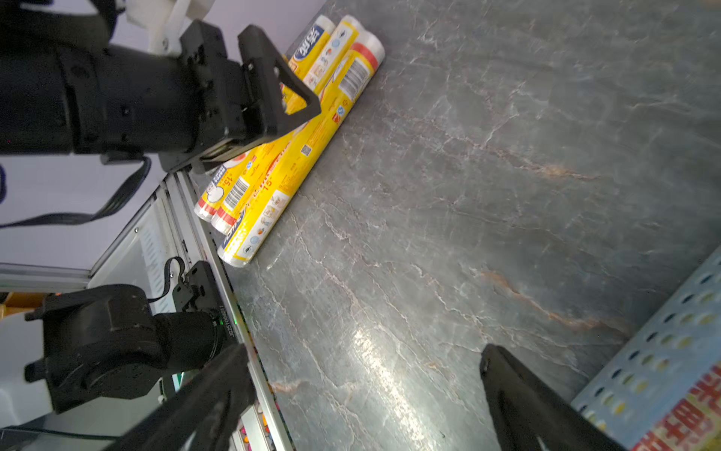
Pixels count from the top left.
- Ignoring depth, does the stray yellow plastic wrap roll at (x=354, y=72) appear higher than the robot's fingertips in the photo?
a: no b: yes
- b: yes
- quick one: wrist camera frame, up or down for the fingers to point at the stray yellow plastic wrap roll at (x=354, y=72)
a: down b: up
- b: up
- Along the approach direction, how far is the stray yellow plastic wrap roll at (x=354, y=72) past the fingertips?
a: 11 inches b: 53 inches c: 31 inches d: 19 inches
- a: 11 inches
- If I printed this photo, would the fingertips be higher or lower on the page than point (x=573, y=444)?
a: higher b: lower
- a: higher
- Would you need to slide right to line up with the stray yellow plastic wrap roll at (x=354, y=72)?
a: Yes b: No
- b: No
